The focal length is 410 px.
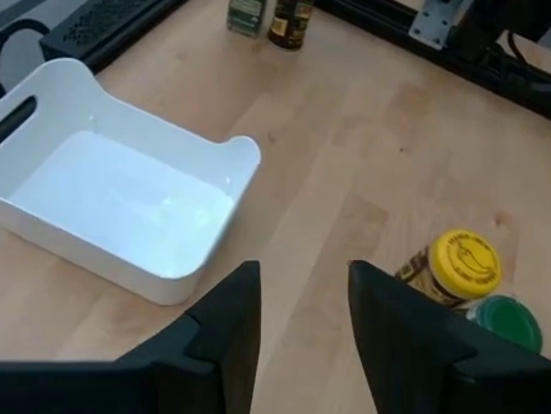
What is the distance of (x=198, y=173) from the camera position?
386mm

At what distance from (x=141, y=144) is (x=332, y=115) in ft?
0.73

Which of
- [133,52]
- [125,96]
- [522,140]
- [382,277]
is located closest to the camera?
[382,277]

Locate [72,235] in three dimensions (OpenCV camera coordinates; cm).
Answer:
(-13.1, 1.8, 25.8)

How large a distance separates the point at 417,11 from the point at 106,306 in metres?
0.59

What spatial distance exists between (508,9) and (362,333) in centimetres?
56.6

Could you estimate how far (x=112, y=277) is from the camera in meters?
0.31

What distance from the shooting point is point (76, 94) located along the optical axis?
35.5 centimetres

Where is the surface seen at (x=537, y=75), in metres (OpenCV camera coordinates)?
(0.370, -0.186, 0.585)

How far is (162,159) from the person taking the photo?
0.39 metres

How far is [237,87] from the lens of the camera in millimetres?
475

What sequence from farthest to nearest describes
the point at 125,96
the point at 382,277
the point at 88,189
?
1. the point at 125,96
2. the point at 88,189
3. the point at 382,277

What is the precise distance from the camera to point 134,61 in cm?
46.2

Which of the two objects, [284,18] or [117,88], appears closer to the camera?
[117,88]

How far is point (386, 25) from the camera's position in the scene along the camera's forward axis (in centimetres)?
58.2

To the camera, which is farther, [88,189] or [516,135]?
[516,135]

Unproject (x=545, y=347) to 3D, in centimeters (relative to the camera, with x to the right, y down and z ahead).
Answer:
(25.1, 13.1, 38.2)

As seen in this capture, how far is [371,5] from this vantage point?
610 mm

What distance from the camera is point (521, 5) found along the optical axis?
0.51 meters

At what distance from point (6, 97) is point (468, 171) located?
46.9cm

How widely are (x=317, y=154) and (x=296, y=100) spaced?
0.268 feet

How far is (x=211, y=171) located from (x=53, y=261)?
153mm

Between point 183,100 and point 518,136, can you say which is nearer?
point 183,100
